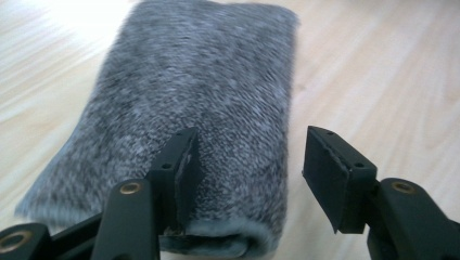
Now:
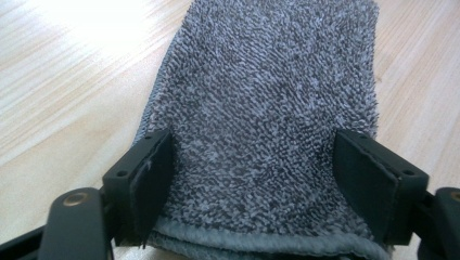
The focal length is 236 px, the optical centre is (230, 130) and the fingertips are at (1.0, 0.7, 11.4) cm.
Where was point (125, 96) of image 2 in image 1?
[67, 94]
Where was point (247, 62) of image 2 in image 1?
[174, 67]
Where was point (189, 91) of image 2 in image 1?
[124, 93]
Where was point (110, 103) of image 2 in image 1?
[53, 99]
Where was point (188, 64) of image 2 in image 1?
[124, 68]
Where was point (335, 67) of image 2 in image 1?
[251, 71]
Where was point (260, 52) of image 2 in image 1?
[187, 58]
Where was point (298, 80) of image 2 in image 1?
[217, 82]
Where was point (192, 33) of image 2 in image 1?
[130, 40]
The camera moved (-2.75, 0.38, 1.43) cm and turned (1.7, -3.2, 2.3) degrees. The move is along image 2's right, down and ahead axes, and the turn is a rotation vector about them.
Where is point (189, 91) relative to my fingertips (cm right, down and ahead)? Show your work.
Same point in image 1: (124, 93)
Lens distortion: small
Without the rotation = (124, 93) rotated by (-1.7, 3.2, -2.3) degrees = (139, 105)
Shift in x = 139 - 189 = -50 px
Pixels from centre = 139 - 230 = -91 px
Depth = (focal length * move right - pixels from centre * move ahead) / shift = (236 * (-2.75) - (-91) * 1.43) / (-50) = (-649 - (-130.13)) / (-50) = -518.87 / (-50) = 10.4 cm
Right of the camera = (x - centre x) * depth / focal length = (189 - 230) * 10.4 / 236 = -1.8 cm
Down from the camera = (y - centre y) * depth / focal length = (91 - 130) * 10.4 / 236 = -1.7 cm
Offset = (right, down, depth) - fingertips = (-1.8, -1.7, 10.4) - (1.0, 0.7, 11.4) = (-2.8, -2.4, -1.0) cm
Would closing now pinch that exact spot? no
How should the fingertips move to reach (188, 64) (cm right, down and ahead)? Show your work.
Same point in image 1: (124, 68)
Lens distortion: small
Without the rotation = (124, 68) rotated by (-1.7, 3.2, -2.3) degrees = (138, 81)
Shift in x = 138 - 188 = -50 px
Pixels from centre = 138 - 230 = -92 px
Depth = (focal length * move right - pixels from centre * move ahead) / shift = (236 * (-2.75) - (-92) * 1.43) / (-50) = (-649 - (-131.56)) / (-50) = -517.44 / (-50) = 10.3 cm
Right of the camera = (x - centre x) * depth / focal length = (188 - 230) * 10.3 / 236 = -1.8 cm
Down from the camera = (y - centre y) * depth / focal length = (64 - 130) * 10.3 / 236 = -2.9 cm
Offset = (right, down, depth) - fingertips = (-1.8, -2.9, 10.3) - (1.0, 0.7, 11.4) = (-2.8, -3.6, -1.1) cm
Would closing now pinch that exact spot? no
